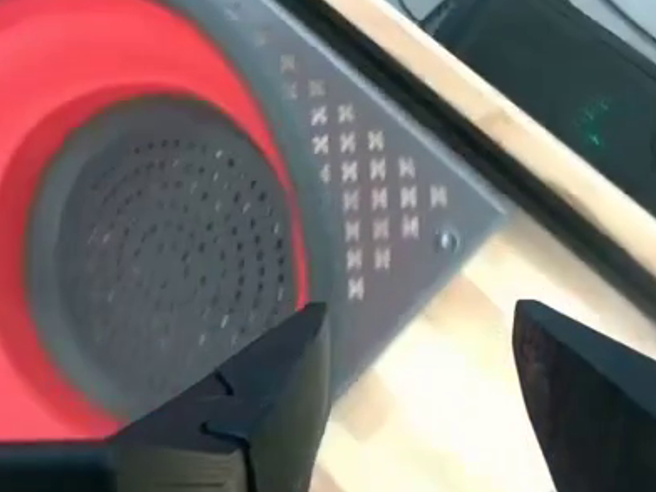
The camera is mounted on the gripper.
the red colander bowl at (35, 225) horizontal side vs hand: left
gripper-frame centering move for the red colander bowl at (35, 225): 16.1 cm to the left, then 2.1 cm down
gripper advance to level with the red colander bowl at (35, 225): 12.5 cm
